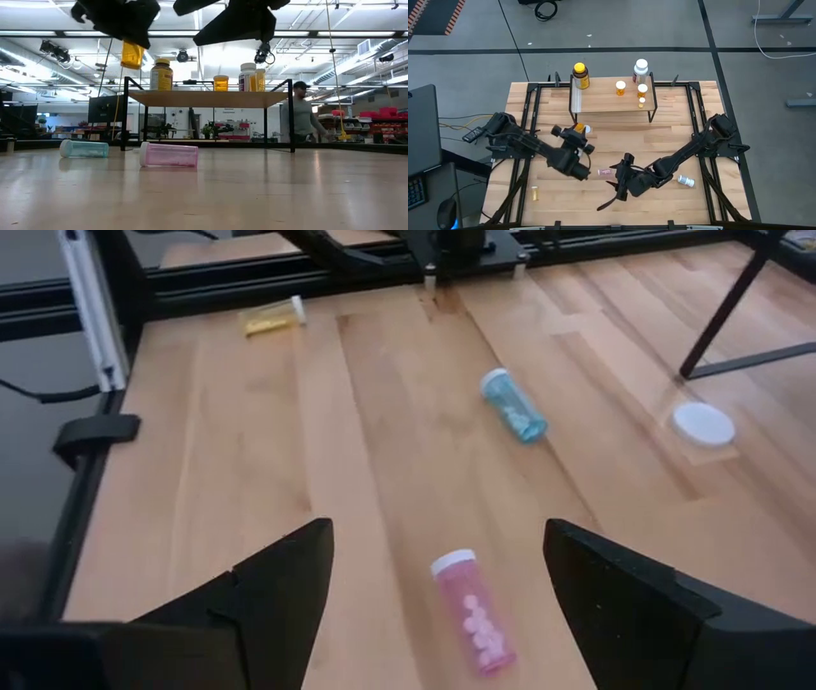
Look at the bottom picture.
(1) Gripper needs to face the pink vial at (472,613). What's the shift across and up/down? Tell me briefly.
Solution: Translate 1.1 inches right and 4.1 inches down.
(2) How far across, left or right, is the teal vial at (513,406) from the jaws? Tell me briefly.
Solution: Just about 2.9 inches right.
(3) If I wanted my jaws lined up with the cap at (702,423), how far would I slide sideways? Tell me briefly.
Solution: Roughly 8.8 inches right.
